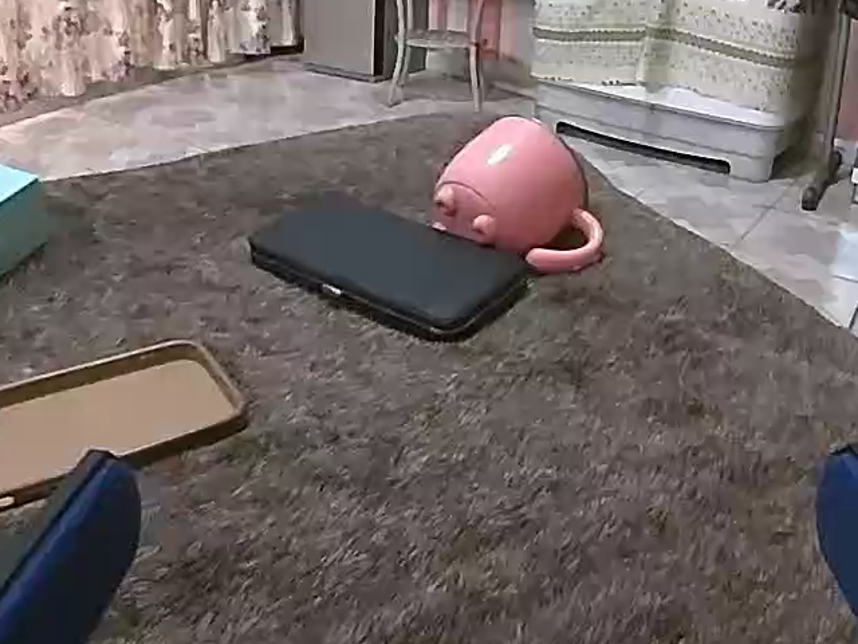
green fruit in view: no
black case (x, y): (388, 266)
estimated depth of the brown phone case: 331 millimetres
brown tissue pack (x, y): not found
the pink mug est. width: 99 millimetres
